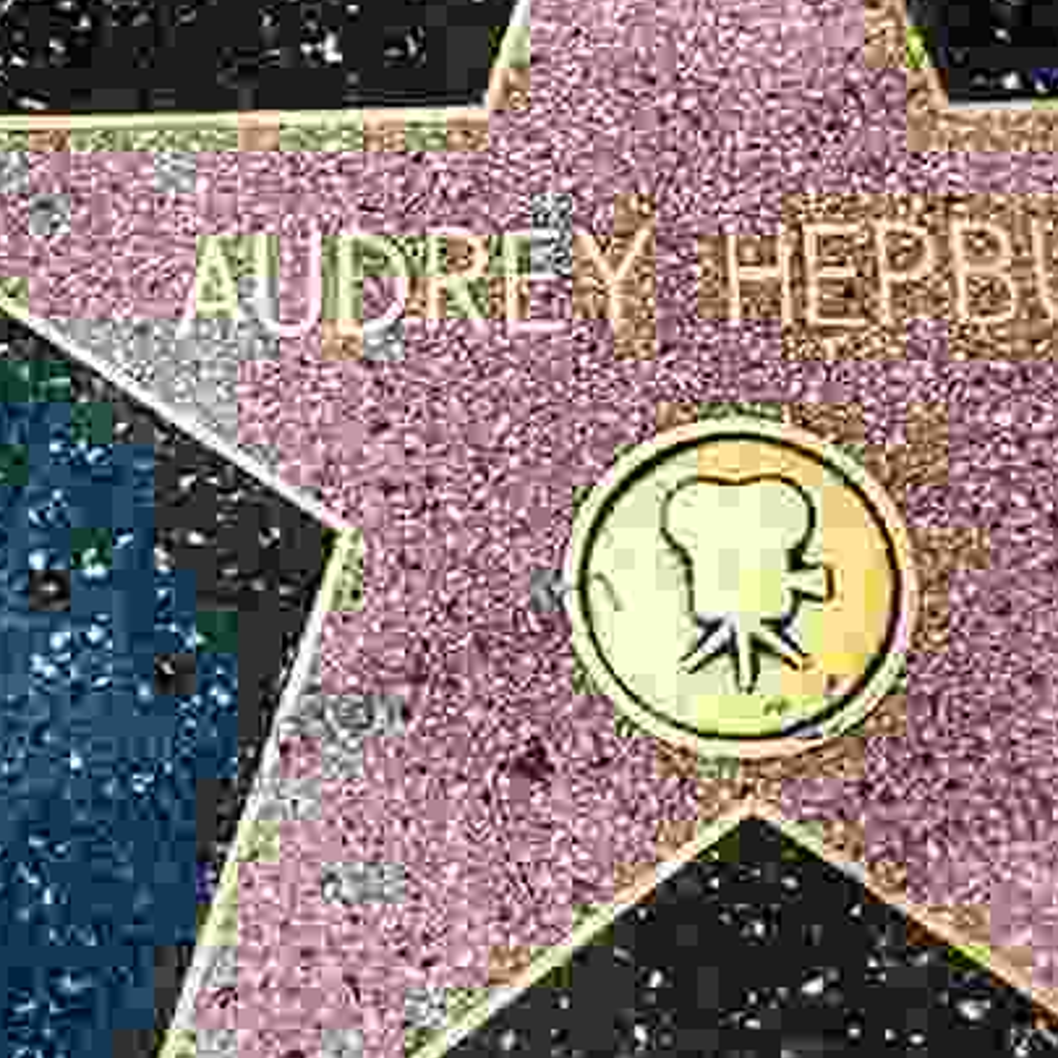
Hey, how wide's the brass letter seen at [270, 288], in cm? Around 3.1 centimetres
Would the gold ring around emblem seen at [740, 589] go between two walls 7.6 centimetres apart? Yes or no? No
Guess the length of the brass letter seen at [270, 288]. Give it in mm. Around 48 millimetres
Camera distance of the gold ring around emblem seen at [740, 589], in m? Around 1.291 metres
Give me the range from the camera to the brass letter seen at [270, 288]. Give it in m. Around 1.315 metres
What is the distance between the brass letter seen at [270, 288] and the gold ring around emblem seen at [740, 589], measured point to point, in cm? Around 25.0 centimetres
